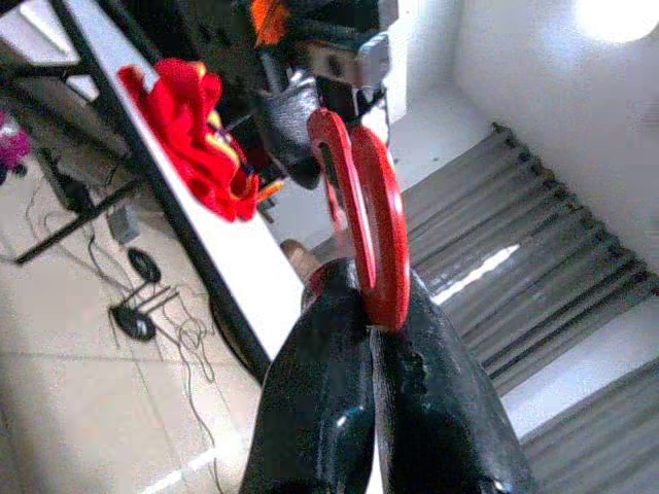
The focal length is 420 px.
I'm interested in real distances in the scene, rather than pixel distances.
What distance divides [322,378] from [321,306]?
0.044ft

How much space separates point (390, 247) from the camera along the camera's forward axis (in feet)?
0.217

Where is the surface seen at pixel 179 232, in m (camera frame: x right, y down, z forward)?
(-0.200, -0.013, 0.548)

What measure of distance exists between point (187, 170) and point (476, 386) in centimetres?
66.5

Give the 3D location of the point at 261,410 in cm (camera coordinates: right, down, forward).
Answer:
(-1.1, 2.6, 6.4)

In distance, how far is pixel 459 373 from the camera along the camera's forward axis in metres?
0.060

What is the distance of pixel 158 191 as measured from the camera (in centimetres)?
56.4

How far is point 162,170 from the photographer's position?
579 millimetres

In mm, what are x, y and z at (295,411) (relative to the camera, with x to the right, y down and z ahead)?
(-5, 24, 59)

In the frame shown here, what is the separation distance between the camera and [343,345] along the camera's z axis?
6.4cm

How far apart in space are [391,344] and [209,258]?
48.7 centimetres

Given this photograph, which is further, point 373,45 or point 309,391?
point 373,45

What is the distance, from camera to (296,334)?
68mm

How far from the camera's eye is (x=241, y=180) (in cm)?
79.5

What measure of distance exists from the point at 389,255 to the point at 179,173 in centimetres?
62.8

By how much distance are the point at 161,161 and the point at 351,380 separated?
605 millimetres

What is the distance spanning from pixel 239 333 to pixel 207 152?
0.344m

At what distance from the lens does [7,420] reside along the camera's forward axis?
959 millimetres

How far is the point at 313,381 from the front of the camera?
0.060m
